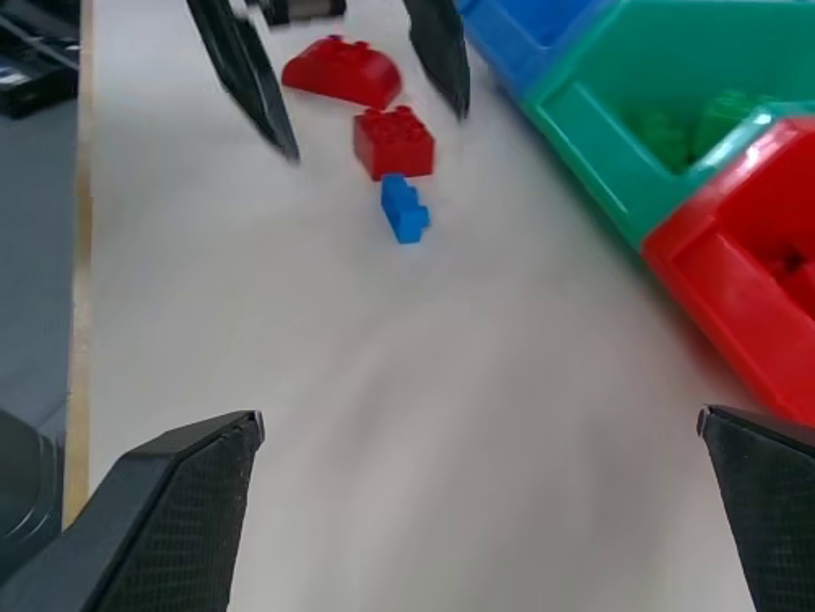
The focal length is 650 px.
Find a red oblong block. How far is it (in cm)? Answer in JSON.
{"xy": [342, 65], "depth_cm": 34.5}
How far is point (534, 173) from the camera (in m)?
0.322
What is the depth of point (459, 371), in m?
0.227
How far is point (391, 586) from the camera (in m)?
0.171
